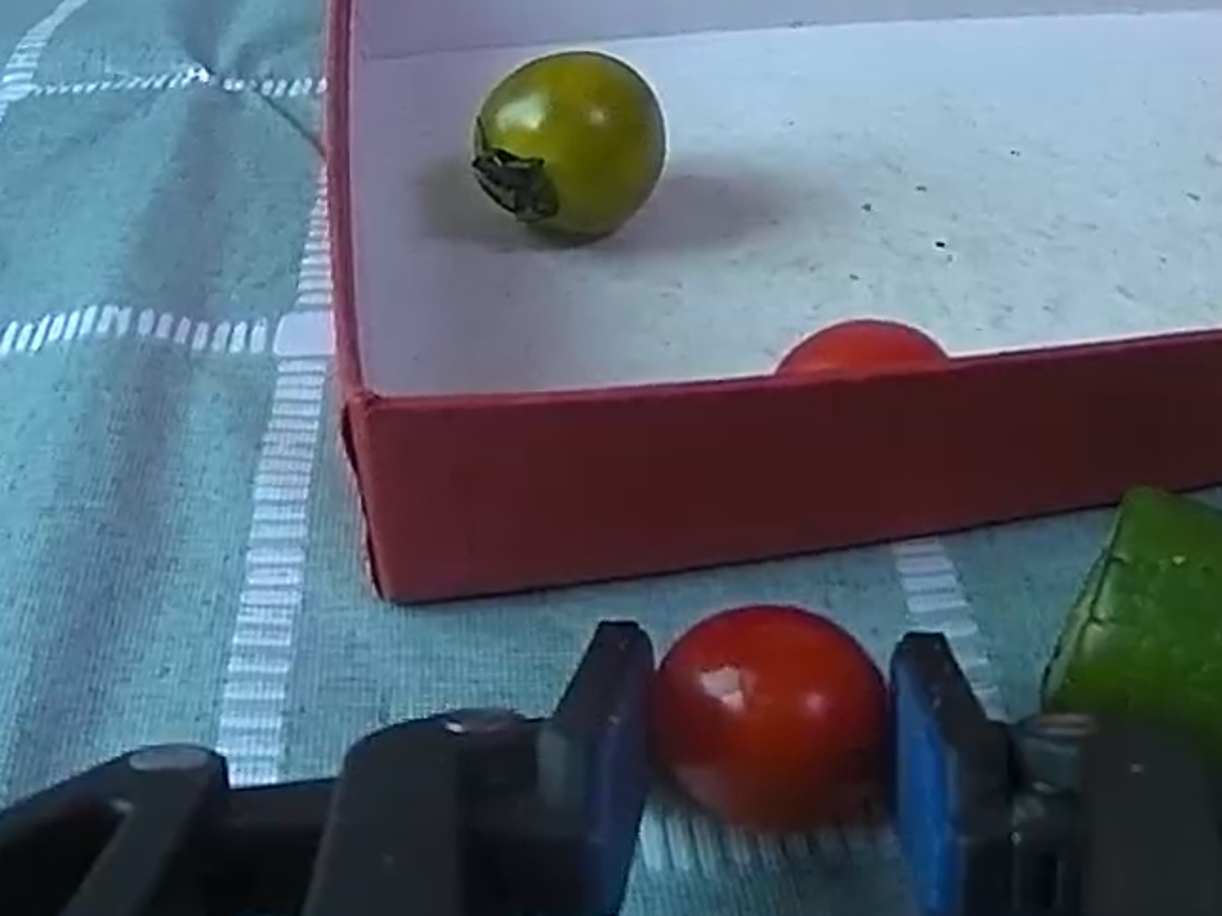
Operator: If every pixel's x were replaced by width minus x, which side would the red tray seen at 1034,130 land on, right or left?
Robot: left
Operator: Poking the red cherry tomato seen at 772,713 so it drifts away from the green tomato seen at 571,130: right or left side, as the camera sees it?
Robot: left
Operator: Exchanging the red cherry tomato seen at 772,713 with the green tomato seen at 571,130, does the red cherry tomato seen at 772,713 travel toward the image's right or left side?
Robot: left
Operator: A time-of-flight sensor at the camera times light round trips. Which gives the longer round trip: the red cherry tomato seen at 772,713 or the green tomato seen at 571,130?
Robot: the green tomato
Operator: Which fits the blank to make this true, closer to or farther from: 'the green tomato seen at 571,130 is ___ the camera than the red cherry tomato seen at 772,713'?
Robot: farther from
